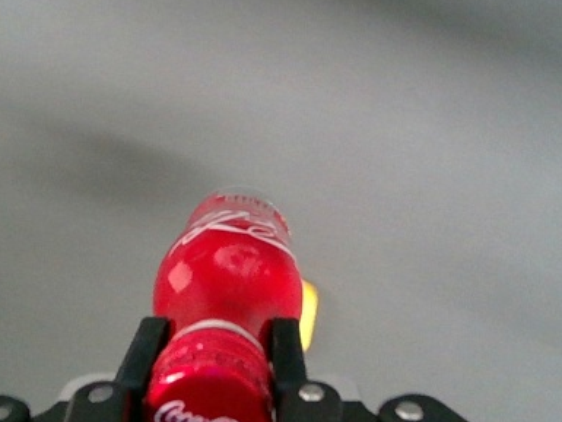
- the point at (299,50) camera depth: 50 cm
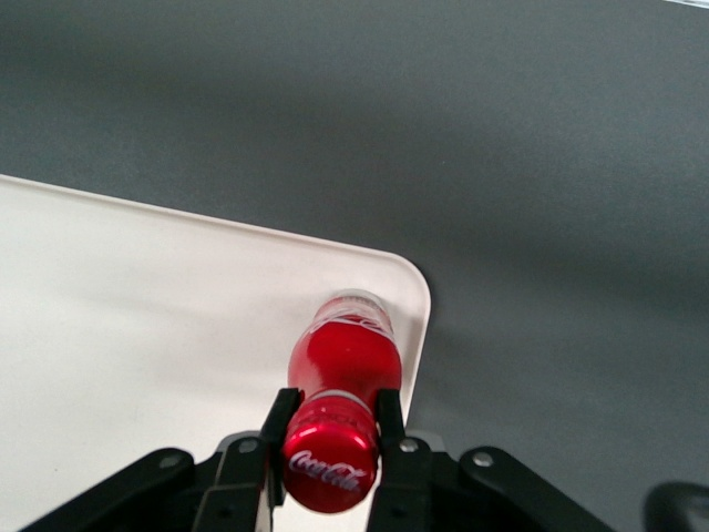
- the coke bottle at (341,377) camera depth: 14 cm
